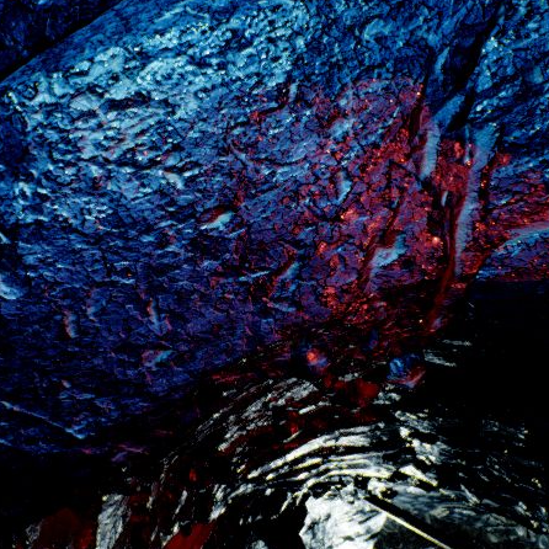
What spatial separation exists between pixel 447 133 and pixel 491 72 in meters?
0.29

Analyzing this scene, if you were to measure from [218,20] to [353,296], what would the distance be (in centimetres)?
124

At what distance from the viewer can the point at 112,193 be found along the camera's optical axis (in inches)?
62.4

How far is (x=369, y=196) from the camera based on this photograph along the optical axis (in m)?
1.71

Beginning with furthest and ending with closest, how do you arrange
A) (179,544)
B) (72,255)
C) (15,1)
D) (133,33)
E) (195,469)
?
(179,544), (195,469), (15,1), (72,255), (133,33)

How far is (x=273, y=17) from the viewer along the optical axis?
4.73 ft

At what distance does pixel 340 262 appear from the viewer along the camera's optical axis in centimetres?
179

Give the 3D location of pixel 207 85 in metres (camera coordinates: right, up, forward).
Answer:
(-0.25, 0.71, 1.49)

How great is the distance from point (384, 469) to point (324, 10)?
15.3 feet

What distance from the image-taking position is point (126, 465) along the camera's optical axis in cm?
204

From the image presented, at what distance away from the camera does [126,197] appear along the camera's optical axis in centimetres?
159

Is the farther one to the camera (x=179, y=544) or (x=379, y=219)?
(x=179, y=544)

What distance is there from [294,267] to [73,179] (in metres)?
0.98

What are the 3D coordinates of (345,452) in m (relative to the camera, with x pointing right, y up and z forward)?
(0.73, -1.85, 4.07)

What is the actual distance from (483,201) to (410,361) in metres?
0.90

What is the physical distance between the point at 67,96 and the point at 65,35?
1.57ft

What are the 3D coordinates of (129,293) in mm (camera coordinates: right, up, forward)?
(-640, -86, 1729)

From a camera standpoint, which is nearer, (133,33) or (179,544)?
(133,33)

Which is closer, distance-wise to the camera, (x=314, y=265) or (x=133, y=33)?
(x=133, y=33)

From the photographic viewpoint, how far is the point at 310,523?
849 centimetres

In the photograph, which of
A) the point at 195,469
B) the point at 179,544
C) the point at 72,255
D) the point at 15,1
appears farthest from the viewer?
the point at 179,544

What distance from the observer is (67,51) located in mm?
1495

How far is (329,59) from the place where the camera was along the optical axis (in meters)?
1.51
